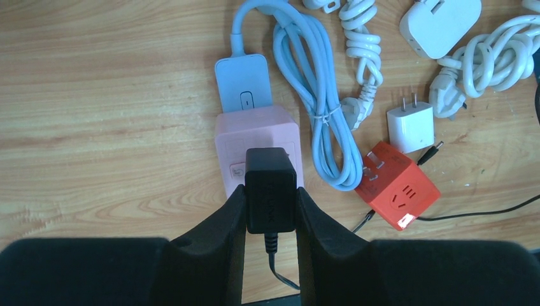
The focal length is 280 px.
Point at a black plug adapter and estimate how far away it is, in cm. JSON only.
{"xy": [270, 173], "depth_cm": 13.0}
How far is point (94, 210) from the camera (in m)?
0.279
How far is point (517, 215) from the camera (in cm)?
39.7
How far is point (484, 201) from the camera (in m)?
0.373
